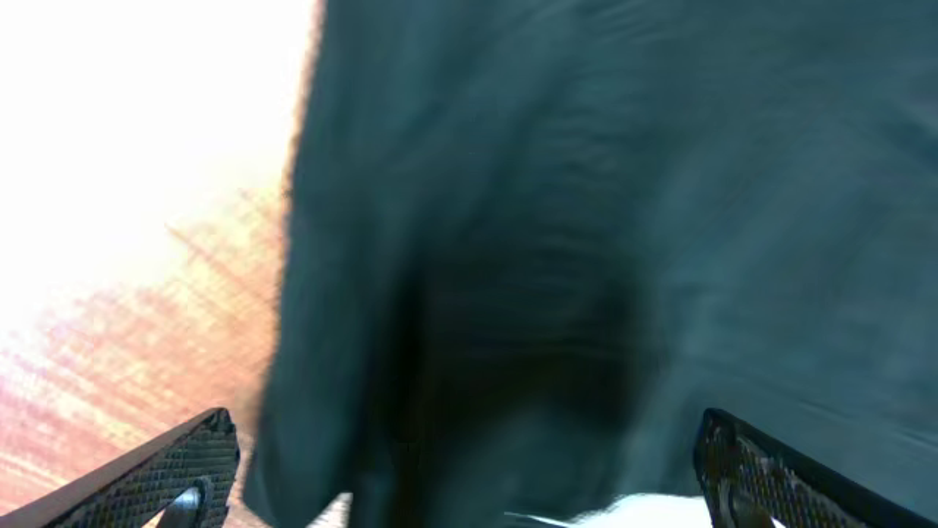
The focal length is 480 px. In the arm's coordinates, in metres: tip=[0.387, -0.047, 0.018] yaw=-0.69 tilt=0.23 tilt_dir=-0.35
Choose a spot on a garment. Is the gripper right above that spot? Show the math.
Garment: at (613, 229)
Spot straight below the gripper: (438, 346)
Offset right in the picture ~ 0.047 m
Offset up in the picture ~ 0.030 m
Picture right, in the arm's axes = (cos(yaw), sin(yaw)) = (cos(-0.69), sin(-0.69)) = (0.771, -0.637)
Picture up, in the arm's axes = (-sin(yaw), cos(yaw)) = (0.637, 0.771)
Move = offset right * picture right + offset up * picture up = 0.047 * (0.771, -0.637) + 0.030 * (0.637, 0.771) = (0.055, -0.007) m
New position = tip + move = (0.387, -0.047) + (0.055, -0.007) = (0.442, -0.054) m
Distance to move = sqrt(0.055**2 + (-0.007)**2) = 0.055 m
Lined up (within 0.02 m)? 0.055 >= 0.02, so no
